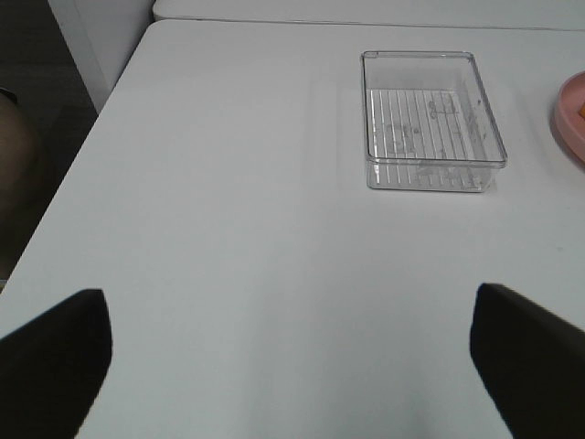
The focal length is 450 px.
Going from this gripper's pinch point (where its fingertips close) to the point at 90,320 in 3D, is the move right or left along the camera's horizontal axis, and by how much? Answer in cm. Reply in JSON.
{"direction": "left", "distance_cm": 4.8}

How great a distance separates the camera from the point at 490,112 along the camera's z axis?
480mm

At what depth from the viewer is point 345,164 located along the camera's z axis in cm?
50.0

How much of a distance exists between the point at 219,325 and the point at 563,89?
1.557 ft

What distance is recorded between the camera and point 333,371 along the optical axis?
13.89 inches

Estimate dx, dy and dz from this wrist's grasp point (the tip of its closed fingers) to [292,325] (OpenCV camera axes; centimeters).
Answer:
(0.2, 7.4, 25.7)

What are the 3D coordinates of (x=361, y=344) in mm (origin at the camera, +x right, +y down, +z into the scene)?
(57, 118, 367)

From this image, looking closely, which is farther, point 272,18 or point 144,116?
point 272,18

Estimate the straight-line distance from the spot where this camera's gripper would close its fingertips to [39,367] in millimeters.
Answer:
58

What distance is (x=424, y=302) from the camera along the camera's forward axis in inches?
15.37

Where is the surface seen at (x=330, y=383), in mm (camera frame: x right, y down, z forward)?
(30, 141, 347)

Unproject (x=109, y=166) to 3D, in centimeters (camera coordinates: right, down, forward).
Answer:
(-20.0, -3.5, 50.0)

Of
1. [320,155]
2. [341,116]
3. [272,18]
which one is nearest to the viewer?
[320,155]

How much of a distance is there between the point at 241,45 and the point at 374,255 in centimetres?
39.1

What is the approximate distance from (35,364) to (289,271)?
12.98 inches

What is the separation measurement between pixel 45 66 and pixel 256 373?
203.4 centimetres

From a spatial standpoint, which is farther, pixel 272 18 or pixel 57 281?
pixel 272 18

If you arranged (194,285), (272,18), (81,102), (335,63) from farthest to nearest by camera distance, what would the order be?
(81,102)
(272,18)
(335,63)
(194,285)

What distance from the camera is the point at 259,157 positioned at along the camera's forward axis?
508 millimetres

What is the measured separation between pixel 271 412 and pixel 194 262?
14.9 cm

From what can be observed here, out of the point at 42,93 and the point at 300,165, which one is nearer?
the point at 300,165

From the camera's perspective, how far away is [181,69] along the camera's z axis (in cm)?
62.0

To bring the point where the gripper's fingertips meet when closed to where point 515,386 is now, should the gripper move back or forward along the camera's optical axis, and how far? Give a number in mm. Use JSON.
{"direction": "back", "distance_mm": 18}

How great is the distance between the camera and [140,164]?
1.650 feet

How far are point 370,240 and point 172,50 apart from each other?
0.413 m

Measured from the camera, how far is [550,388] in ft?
0.295

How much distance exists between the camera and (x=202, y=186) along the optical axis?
0.481 m
